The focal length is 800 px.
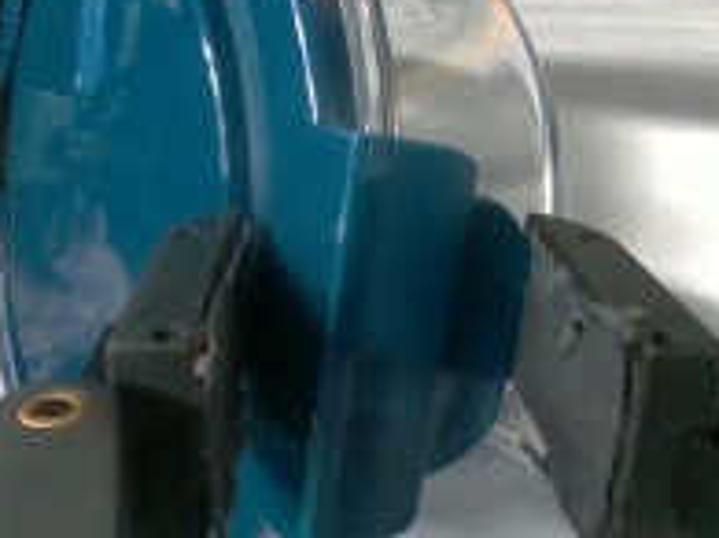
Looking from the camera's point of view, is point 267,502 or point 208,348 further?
point 267,502

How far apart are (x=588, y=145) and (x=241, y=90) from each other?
11.5 cm

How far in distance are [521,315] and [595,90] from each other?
0.390 ft

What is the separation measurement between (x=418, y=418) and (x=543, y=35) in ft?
0.536

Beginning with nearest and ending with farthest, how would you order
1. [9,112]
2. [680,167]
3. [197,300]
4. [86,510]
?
[86,510]
[197,300]
[680,167]
[9,112]

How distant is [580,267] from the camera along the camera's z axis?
8.8cm

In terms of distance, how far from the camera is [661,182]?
0.572 ft

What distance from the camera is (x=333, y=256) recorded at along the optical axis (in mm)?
83

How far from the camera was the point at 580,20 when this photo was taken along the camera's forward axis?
0.724ft

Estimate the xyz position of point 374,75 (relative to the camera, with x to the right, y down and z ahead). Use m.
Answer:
(0.001, -0.021, 0.089)

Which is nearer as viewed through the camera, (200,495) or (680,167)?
(200,495)

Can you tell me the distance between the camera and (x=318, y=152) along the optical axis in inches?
3.31

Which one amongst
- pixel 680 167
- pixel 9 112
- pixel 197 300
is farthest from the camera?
pixel 9 112

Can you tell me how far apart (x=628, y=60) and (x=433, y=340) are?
0.452ft

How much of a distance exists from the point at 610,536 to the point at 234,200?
5.8cm

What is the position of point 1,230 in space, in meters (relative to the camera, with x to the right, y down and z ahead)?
(-0.100, -0.011, 0.217)

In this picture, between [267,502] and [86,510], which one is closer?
[86,510]

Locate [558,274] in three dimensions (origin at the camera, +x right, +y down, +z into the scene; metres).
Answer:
(0.022, 0.001, 0.090)

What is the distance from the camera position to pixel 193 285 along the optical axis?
0.258 ft

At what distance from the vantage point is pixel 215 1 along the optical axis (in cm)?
10.3

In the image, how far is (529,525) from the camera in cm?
16.1

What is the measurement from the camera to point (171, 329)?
71 mm

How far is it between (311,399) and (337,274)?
0.014 metres
